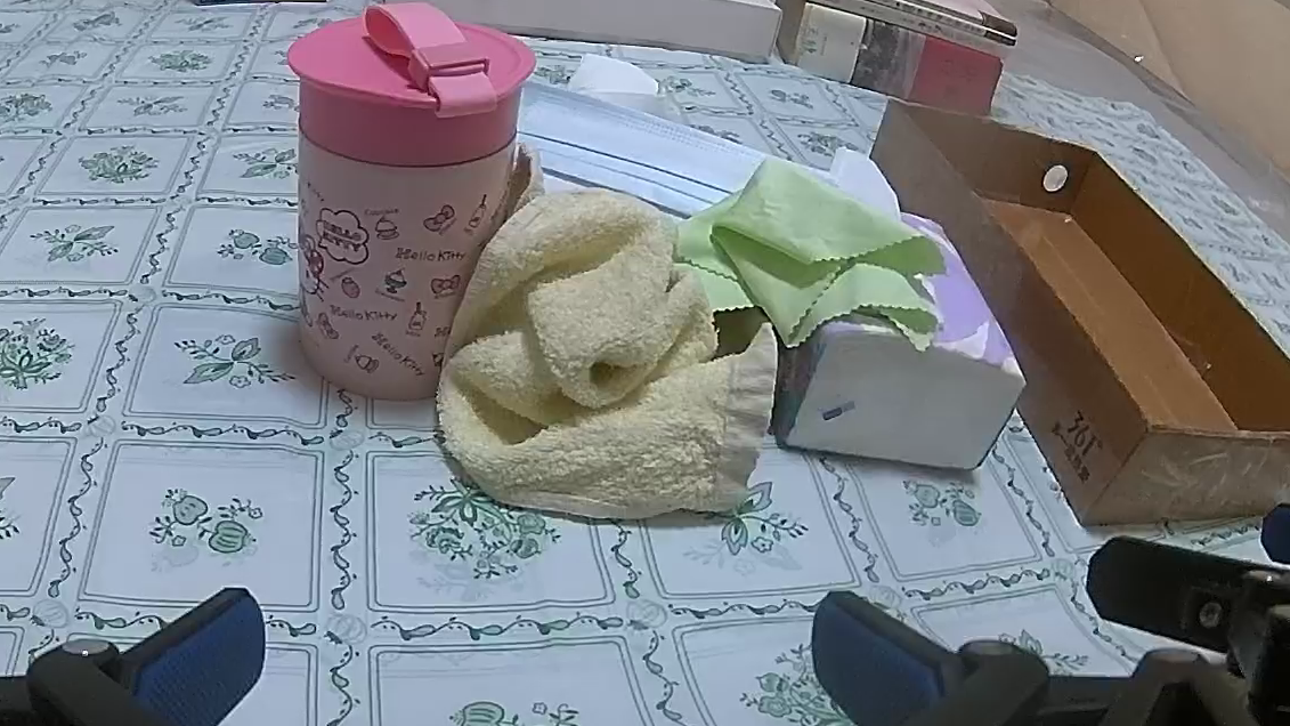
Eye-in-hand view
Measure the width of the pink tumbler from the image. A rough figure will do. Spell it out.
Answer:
Eight centimetres.
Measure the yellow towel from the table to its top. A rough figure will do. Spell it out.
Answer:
Eight centimetres.
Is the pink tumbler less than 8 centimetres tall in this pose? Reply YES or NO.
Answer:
NO.
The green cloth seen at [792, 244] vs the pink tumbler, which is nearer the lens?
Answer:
The pink tumbler.
